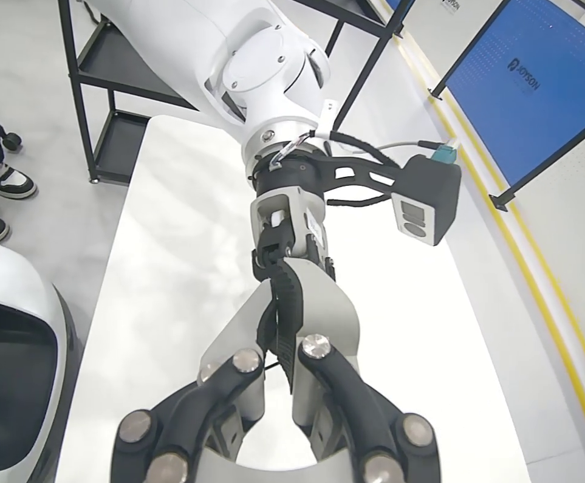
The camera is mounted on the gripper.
The z-distance from the camera to point (x=503, y=99) is 147.5 centimetres.
From the viewpoint of this photo, point (x=200, y=298) is 34.8 centimetres away.
Point (x=229, y=276) is at a depth of 38.3 centimetres.
